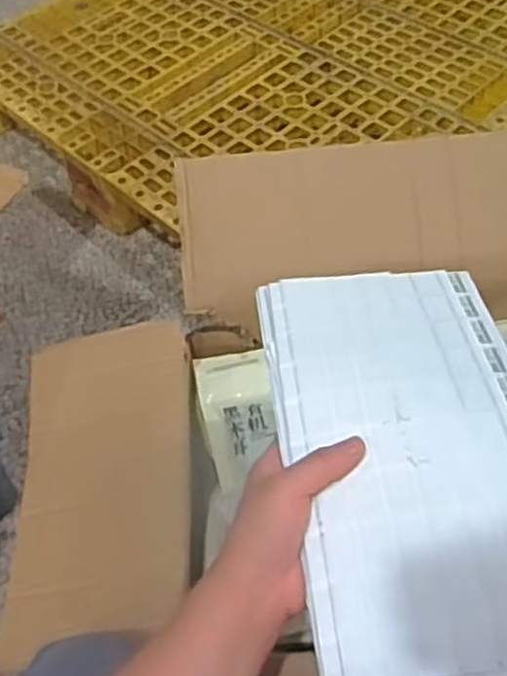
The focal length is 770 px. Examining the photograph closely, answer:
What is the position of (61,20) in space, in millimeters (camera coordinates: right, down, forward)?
(-424, -700, 1598)

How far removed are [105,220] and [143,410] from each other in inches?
30.73

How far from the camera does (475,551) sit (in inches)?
17.95

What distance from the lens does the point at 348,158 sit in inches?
29.00

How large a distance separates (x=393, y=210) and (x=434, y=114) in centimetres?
67.7

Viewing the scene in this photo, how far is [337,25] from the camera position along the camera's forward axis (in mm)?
1526

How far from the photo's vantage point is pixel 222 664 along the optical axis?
438mm

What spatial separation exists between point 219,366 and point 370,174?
0.793ft

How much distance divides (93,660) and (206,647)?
0.418 feet

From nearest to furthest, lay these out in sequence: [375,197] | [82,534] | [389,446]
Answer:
[389,446] < [82,534] < [375,197]

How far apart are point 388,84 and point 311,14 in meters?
0.305

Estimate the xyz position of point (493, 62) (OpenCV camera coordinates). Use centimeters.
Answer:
(46.0, -52.8, 142.3)

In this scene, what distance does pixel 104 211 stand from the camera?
1392 mm

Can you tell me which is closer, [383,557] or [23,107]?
[383,557]

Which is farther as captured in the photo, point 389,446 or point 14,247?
point 14,247

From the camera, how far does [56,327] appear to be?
4.198ft

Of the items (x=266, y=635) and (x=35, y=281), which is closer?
(x=266, y=635)

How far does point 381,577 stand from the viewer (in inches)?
18.12

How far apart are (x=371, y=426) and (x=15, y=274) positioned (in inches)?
39.75

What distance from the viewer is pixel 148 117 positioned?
137.2 cm

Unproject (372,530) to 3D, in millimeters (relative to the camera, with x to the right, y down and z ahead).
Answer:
(69, 110, 471)

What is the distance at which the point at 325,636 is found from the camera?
45.1cm

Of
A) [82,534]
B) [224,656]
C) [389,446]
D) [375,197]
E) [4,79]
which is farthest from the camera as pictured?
[4,79]
